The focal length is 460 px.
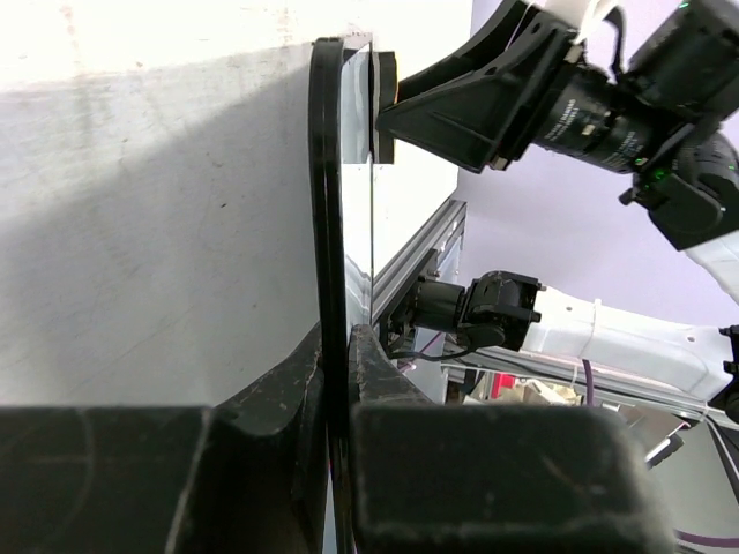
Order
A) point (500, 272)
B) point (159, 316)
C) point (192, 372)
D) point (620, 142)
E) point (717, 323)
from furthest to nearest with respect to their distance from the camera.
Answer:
point (717, 323), point (500, 272), point (620, 142), point (192, 372), point (159, 316)

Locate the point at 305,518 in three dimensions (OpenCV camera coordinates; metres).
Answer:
(-0.009, 0.039, 0.075)

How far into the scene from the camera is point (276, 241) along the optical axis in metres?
0.276

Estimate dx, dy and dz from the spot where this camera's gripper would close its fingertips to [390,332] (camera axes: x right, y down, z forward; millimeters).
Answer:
(38, 40, 351)

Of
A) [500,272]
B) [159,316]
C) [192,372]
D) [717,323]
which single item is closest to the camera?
[159,316]

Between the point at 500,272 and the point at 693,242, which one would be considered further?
the point at 500,272

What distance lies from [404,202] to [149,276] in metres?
0.346

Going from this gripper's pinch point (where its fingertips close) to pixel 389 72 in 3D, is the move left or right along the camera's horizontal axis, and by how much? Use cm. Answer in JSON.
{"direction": "right", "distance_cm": 2.4}

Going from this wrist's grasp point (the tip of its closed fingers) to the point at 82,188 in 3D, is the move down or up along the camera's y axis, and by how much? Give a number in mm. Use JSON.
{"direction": "up", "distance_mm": 49}

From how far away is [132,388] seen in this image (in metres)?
0.193

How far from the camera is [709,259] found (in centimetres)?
35.8

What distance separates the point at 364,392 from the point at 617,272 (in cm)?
79.4

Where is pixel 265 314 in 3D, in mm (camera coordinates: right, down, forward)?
(-59, 20, 279)

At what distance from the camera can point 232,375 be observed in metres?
0.259

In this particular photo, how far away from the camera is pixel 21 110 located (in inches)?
5.27

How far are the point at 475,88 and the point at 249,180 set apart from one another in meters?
0.157

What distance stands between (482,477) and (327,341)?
71 mm

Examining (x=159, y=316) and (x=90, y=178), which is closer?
(x=90, y=178)

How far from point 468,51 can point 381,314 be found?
0.261m

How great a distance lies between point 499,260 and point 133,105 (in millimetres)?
743

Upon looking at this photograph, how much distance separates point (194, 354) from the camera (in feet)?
0.741

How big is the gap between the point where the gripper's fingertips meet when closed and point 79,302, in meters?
0.098

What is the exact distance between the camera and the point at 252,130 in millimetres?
235

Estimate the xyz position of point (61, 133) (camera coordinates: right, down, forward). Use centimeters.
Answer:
(-9.7, -4.8, 14.6)

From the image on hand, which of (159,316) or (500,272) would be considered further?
(500,272)

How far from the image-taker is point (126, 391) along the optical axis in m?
0.190

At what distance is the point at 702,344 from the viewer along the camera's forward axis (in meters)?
0.458
